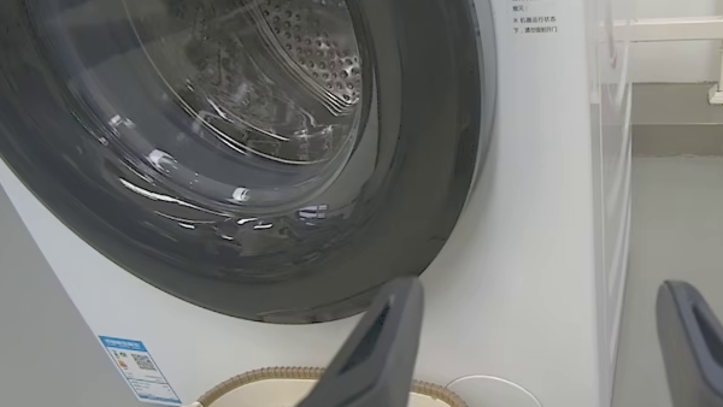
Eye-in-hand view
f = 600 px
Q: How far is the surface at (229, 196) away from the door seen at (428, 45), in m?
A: Approx. 0.271 m.
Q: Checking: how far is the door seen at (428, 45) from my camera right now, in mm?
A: Approx. 344 mm.
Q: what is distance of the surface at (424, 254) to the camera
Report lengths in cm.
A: Approx. 42.8 cm.
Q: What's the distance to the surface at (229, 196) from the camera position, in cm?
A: Approx. 55.5 cm.
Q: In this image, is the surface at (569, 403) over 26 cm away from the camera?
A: Yes.
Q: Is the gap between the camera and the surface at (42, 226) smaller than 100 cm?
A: Yes.
